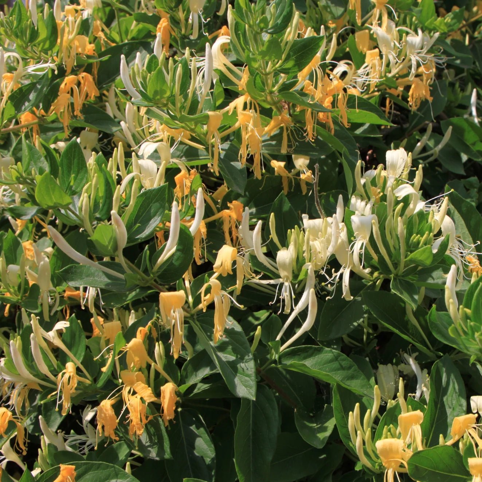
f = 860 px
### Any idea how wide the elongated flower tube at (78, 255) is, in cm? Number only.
0.4

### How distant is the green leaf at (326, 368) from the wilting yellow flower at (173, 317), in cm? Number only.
7.8

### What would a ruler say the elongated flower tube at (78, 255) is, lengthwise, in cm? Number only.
4.2

